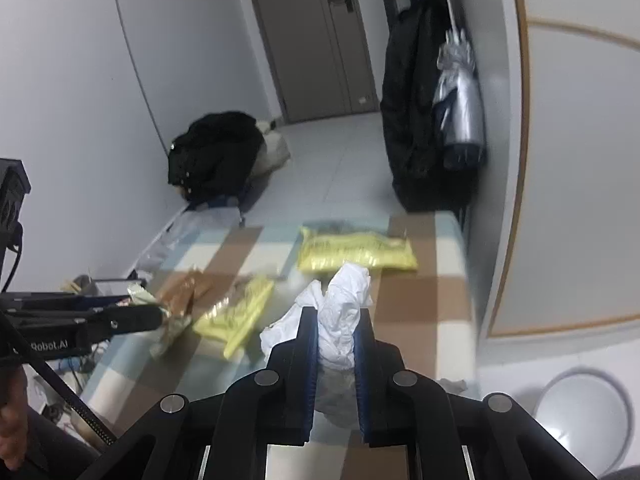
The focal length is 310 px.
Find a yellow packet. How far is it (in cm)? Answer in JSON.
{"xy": [323, 252], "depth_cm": 33.2}
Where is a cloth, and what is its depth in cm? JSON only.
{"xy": [212, 159], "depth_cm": 122.0}
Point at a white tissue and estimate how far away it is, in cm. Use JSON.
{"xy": [346, 297], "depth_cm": 13.4}
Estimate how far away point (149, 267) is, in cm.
105.4
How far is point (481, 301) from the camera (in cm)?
56.4
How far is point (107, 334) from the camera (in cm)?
13.2
